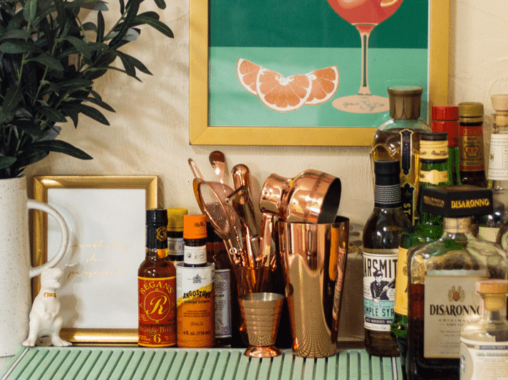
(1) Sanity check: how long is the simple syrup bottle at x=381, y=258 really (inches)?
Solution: I'd say 8.6 inches.
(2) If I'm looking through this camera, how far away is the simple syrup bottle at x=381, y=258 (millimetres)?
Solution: Maybe 1236 millimetres.
